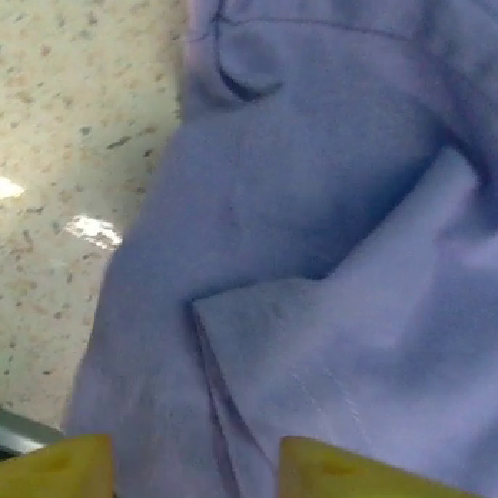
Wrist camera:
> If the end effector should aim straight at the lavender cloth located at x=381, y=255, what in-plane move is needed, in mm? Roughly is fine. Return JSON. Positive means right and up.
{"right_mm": 55, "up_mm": 0}
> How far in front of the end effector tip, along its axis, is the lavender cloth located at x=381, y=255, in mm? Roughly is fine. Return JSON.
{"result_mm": 80}
